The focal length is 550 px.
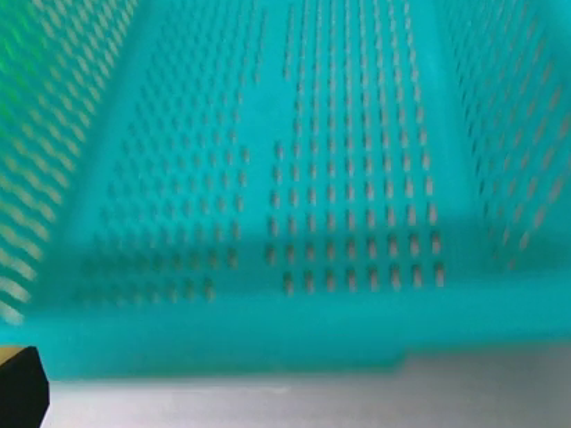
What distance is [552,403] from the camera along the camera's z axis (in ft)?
0.612

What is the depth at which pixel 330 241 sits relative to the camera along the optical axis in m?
0.241

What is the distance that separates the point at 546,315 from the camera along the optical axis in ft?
0.334

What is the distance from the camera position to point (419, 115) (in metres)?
0.269

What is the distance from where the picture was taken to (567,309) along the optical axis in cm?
10.1

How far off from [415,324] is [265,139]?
0.191m

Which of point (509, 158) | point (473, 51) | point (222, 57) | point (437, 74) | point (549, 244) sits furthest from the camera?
point (222, 57)

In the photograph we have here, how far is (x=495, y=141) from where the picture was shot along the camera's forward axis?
20.2 centimetres

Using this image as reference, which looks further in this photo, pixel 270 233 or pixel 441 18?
pixel 441 18

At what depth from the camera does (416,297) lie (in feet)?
0.363

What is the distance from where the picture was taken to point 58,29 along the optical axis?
30.2 cm

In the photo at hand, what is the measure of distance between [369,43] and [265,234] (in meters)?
0.133

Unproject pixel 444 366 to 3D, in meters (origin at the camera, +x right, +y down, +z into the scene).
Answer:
(0.059, 0.056, 0.202)

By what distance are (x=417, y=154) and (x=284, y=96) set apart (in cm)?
8.5

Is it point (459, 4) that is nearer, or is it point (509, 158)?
point (509, 158)

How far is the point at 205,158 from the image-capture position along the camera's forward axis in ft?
0.938

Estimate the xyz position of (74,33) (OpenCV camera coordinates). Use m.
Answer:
(-0.122, -0.105, 0.313)

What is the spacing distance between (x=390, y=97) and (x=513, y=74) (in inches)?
3.90

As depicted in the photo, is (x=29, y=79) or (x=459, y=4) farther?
(x=29, y=79)

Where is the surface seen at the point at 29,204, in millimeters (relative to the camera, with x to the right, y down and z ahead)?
(-121, -5, 262)

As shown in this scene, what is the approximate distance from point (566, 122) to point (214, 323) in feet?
0.340

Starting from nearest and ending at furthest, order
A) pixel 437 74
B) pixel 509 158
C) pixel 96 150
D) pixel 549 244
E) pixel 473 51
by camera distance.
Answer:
pixel 549 244
pixel 509 158
pixel 473 51
pixel 437 74
pixel 96 150

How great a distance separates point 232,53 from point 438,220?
0.173 metres
